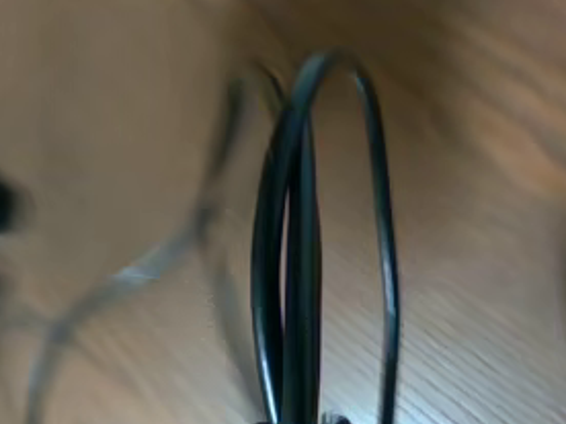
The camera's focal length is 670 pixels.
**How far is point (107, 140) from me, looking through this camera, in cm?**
From the lens, point (107, 140) is about 37.5 cm away.

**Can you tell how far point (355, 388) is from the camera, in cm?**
Point (355, 388) lies at roughly 26.8 cm from the camera.

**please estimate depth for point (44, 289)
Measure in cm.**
In this image, the depth of point (44, 289) is roughly 37.7 cm.

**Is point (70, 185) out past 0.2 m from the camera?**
Yes.

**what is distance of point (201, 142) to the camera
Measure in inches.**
The distance from the camera to point (201, 142) is 13.3 in.

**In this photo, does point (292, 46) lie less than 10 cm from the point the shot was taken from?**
No.

